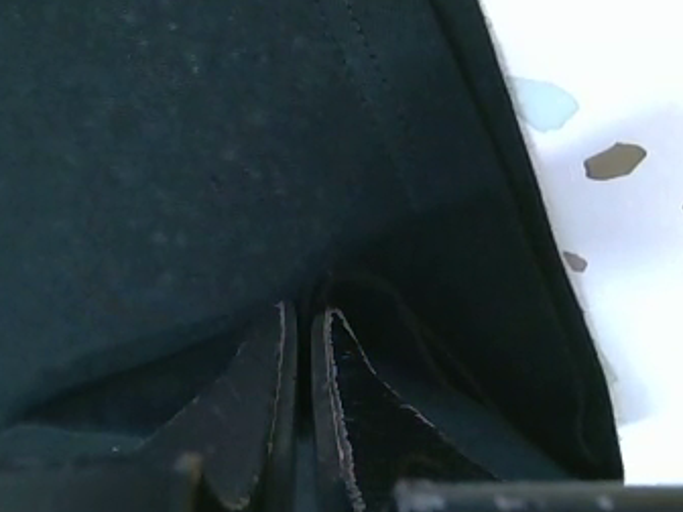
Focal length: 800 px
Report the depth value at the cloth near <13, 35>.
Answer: That's 16.1 centimeters.
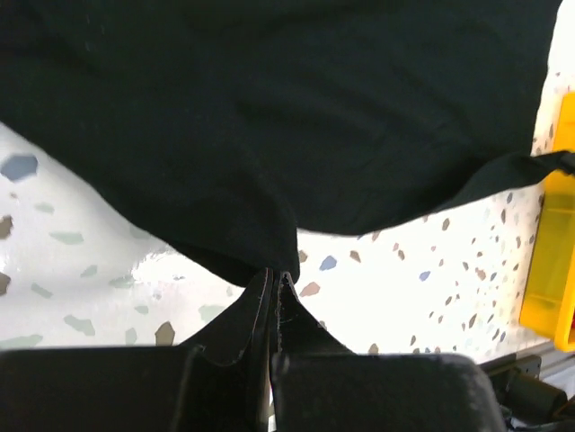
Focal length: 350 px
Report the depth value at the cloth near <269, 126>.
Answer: That's 24.0 centimeters.
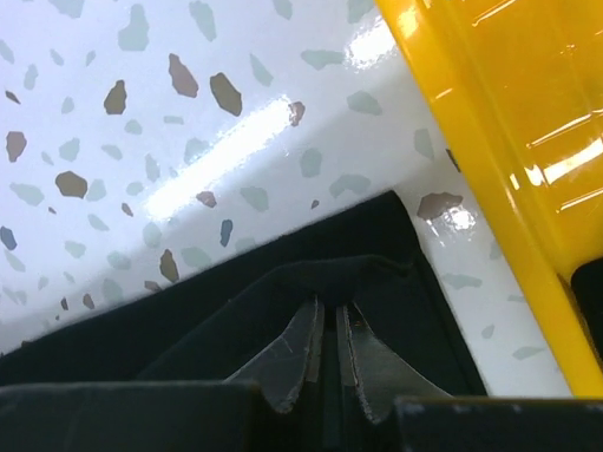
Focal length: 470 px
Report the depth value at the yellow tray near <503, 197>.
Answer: That's 13.5 centimeters.
